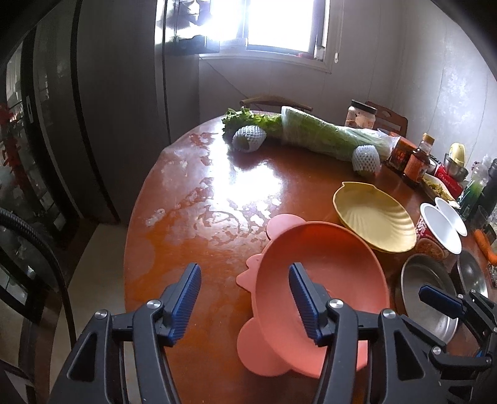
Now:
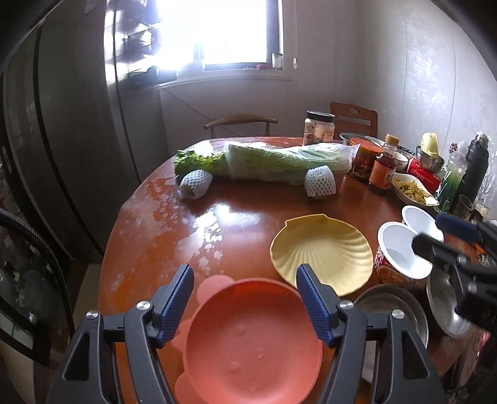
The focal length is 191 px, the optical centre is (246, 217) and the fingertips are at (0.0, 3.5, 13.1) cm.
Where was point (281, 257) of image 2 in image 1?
[340, 212]
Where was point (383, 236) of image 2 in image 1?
[425, 212]
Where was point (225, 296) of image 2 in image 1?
[296, 235]
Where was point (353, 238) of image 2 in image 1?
[396, 212]
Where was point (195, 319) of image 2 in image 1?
[267, 252]
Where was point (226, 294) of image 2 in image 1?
[298, 232]
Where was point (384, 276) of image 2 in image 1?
[422, 249]
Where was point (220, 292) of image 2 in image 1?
[292, 228]
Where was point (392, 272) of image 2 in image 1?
[431, 244]
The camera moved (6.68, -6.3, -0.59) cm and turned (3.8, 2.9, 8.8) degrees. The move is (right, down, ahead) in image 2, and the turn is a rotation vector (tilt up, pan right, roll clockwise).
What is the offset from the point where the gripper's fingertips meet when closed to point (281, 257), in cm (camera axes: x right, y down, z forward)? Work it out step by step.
In image 1: (340, 212)
Lens distortion: too large to triangulate
Estimated depth ≈ 25.0 cm
Right of the camera ≈ 4.7 cm
Down from the camera ≈ 5.4 cm
From the fingertips = (right, down, depth) - fingertips = (4.7, 5.4, 25.0) - (0.0, 3.5, 13.1) = (4.7, 1.9, 11.9) cm
Between the fingers? no
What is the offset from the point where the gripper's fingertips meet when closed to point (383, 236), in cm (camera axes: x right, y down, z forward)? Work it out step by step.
In image 1: (425, 212)
Lens distortion: too large to triangulate
Estimated depth ≈ 22.6 cm
Right of the camera ≈ 20.0 cm
Down from the camera ≈ 2.9 cm
From the fingertips = (right, down, depth) - fingertips = (20.0, 2.9, 22.6) - (0.0, 3.5, 13.1) = (20.0, -0.6, 9.5) cm
Between the fingers? no
